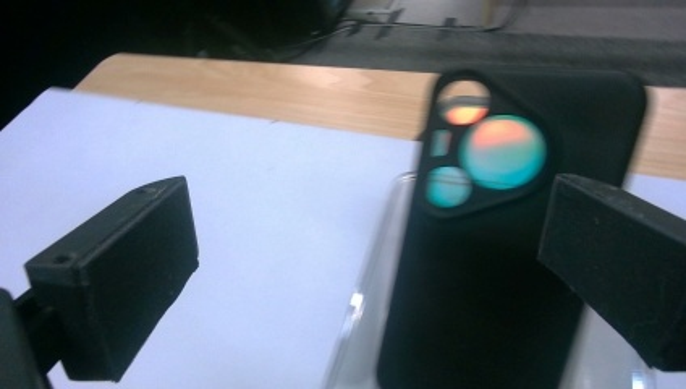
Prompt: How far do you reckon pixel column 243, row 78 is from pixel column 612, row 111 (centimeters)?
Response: 38.5 centimeters.

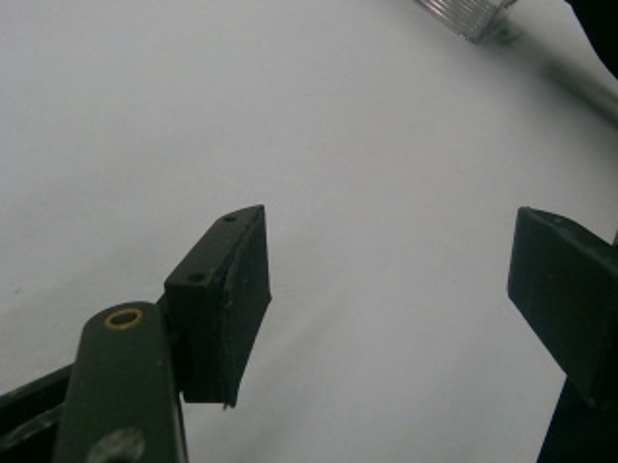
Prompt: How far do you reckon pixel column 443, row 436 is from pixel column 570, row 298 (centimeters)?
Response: 10.5 centimeters.

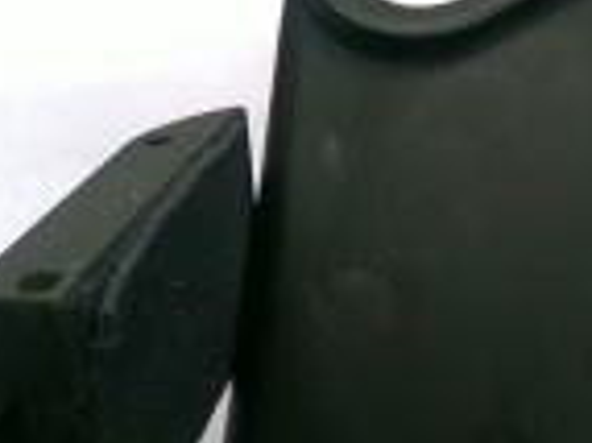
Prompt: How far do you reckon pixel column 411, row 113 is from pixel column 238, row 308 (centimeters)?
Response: 2.5 centimeters.

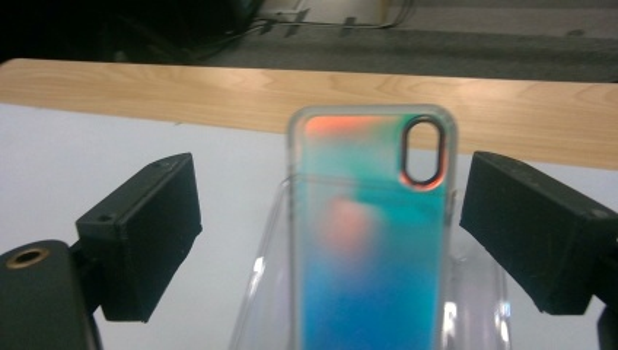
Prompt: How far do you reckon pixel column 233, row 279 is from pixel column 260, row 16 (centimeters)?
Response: 164.5 centimeters.

